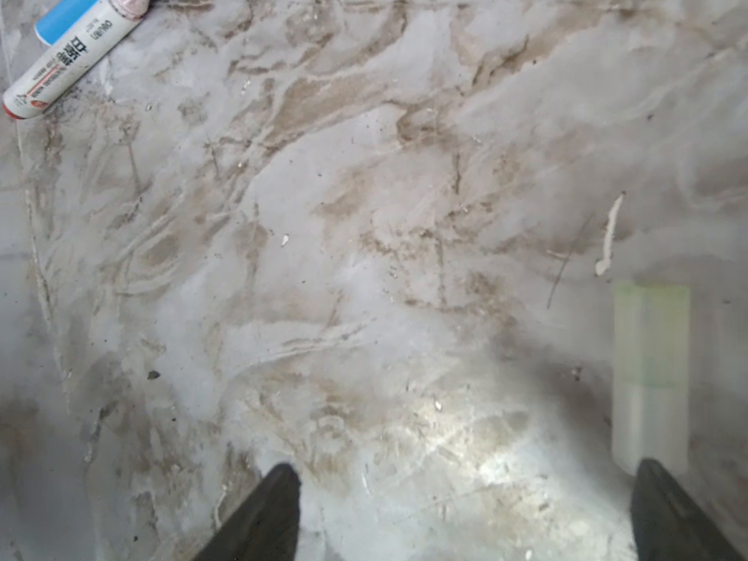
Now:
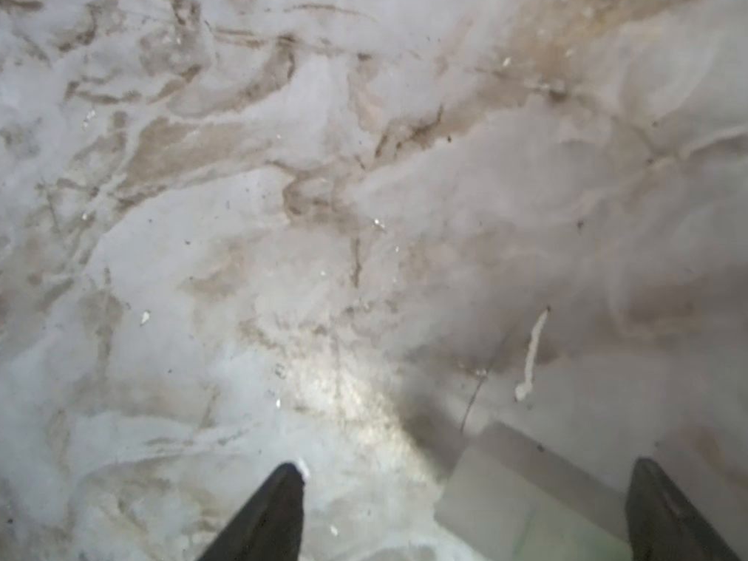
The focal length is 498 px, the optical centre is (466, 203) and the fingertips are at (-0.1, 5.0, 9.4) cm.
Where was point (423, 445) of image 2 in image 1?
[515, 323]
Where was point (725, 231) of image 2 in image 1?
out of view
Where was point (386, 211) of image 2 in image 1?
[482, 128]
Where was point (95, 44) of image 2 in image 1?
[252, 29]
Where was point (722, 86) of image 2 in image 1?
out of view
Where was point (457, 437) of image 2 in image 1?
[544, 313]
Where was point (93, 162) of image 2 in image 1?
[248, 120]
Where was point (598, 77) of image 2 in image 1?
out of view
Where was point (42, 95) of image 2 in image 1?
[211, 74]
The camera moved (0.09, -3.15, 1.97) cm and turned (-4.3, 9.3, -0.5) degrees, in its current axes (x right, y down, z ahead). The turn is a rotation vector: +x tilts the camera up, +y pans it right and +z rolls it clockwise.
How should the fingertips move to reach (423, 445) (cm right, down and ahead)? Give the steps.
Match in image 1: (515, 323)
Lens distortion: small
With the camera's turn undone = (515, 323) rotated by (4.3, -9.3, 0.5) degrees = (433, 284)
Disparity in y = 284 - 445 = -161 px
Pixels from centre = 284 - 203 = 81 px
Depth = (focal length · move down - pixels from centre · move ahead) / disparity = (498 · (-3.15) - 81 · 1.97) / (-161) = (-1568.7 - 159.57) / (-161) = -1728.27 / (-161) = 10.7 cm
Right of the camera ≈ -0.9 cm
Down from the camera ≈ 4.9 cm
Offset = (right, down, depth) - fingertips = (-0.9, 4.9, 10.7) - (-0.1, 5.0, 9.4) = (-0.8, -0.1, 1.3) cm
If I closed now, would that point be between the fingertips? maybe
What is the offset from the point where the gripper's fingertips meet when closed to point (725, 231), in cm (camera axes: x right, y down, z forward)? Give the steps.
Match in image 1: out of view, so can't triangulate
Estimated depth ≈ 9.2 cm
Right of the camera = (x - centre x) · depth / focal length = (725 - 466) · 9.2 / 498 = 4.8 cm
Down from the camera = (y - centre y) · depth / focal length = (231 - 203) · 9.2 / 498 = 0.5 cm
Offset = (right, down, depth) - fingertips = (4.8, 0.5, 9.2) - (-0.1, 5.0, 9.4) = (4.9, -4.5, -0.2) cm
If I closed now, would that point be between the fingertips? no
